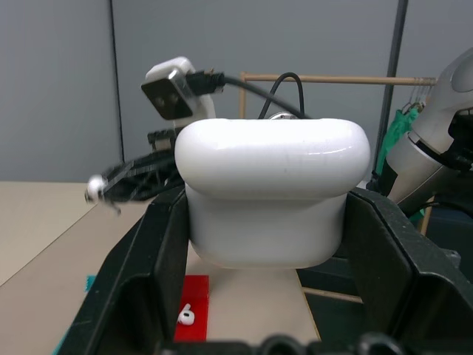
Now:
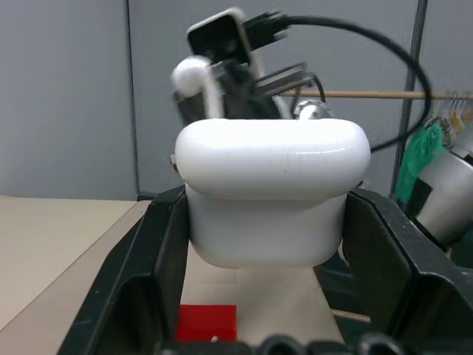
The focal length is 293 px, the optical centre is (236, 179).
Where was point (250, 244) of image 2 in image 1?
moved
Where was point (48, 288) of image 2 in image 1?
[33, 260]
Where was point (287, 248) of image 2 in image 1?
moved
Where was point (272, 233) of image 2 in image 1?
moved
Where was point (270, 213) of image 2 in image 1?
moved
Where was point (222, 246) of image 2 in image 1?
moved
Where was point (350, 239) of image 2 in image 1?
on the gripper
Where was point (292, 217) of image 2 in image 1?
moved
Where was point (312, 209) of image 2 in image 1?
moved
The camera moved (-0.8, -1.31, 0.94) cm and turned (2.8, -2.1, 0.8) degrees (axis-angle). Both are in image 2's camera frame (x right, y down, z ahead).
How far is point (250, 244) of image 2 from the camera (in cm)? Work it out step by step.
In image 1: it moved, so can't triangulate
Estimated depth ≈ 8.8 cm
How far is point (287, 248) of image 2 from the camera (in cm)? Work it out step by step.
In image 1: it moved, so can't triangulate
Estimated depth ≈ 8.8 cm
